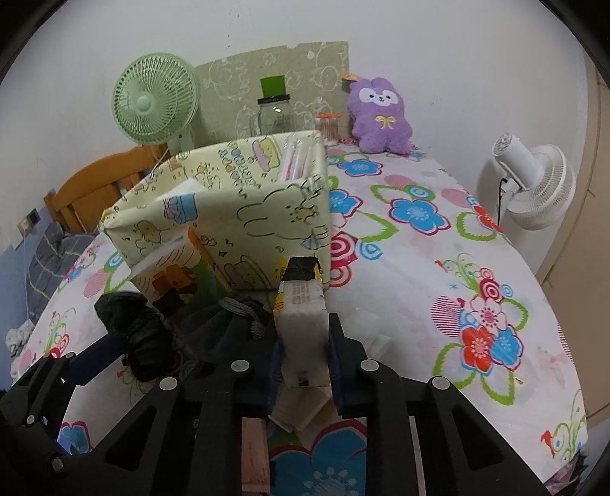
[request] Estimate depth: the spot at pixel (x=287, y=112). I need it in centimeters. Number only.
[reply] 42.7
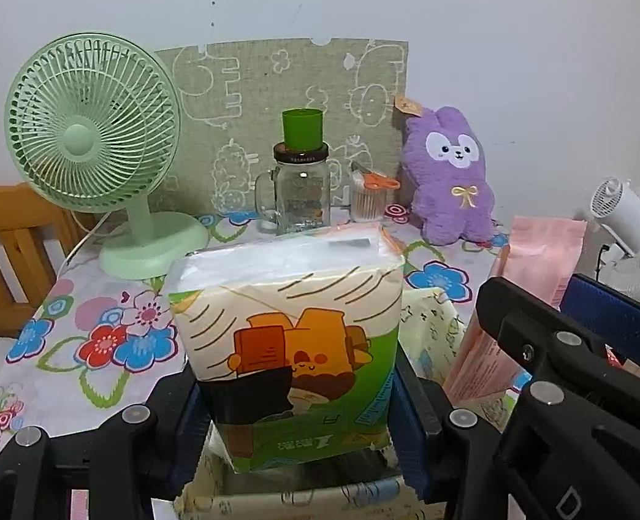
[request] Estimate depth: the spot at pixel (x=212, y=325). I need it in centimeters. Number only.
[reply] 7.8
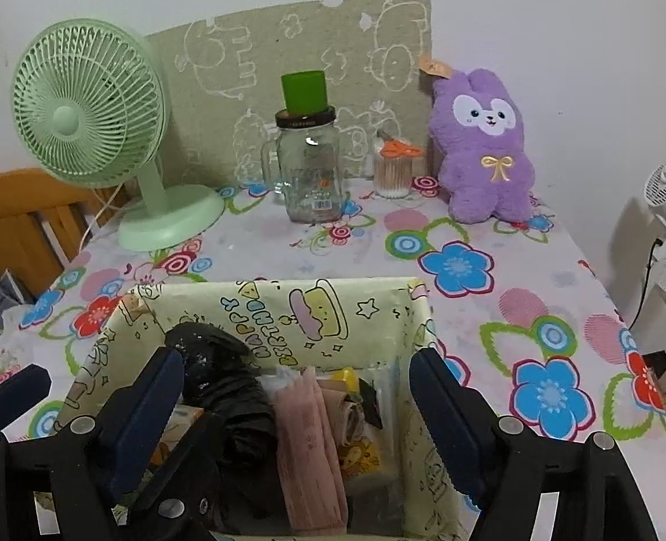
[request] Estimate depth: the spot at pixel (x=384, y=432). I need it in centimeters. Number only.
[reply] 18.6
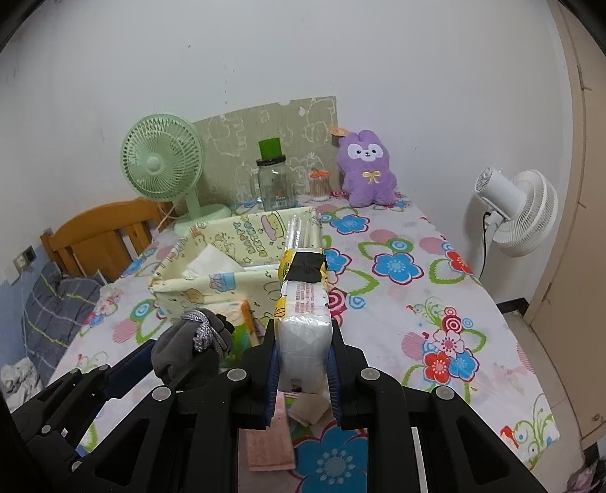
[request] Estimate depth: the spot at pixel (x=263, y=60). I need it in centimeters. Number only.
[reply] 53.6
